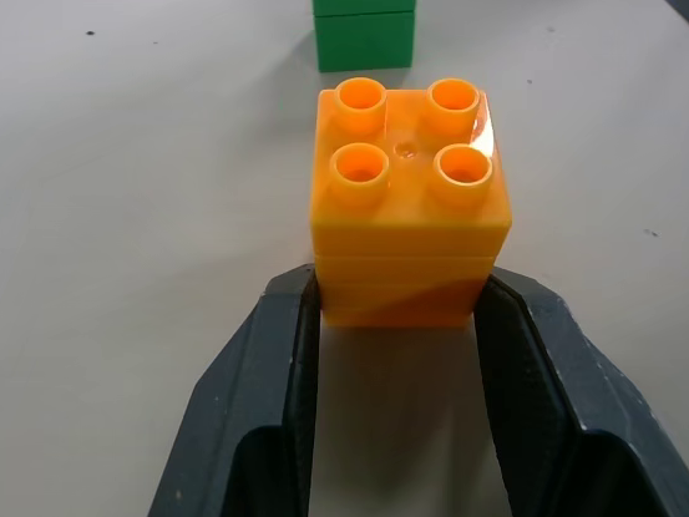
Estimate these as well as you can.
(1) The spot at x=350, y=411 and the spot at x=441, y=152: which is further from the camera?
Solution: the spot at x=350, y=411
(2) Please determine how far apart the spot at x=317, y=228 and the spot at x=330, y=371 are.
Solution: about 3.8 cm
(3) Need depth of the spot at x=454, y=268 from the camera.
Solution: about 8.1 cm
